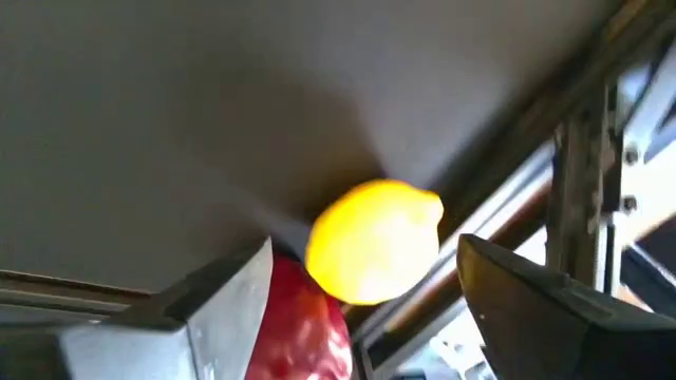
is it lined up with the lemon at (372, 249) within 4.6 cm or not Yep.
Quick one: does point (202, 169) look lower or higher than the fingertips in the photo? Higher.
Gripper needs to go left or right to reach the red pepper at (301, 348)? Left.
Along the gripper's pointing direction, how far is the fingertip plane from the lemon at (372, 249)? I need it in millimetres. 41 mm.
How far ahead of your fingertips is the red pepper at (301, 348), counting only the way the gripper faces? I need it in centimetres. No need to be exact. 2 cm.
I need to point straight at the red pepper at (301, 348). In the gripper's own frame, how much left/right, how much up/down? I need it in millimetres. Left: 27 mm, down: 64 mm.
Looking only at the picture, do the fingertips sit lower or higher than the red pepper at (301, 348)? Higher.
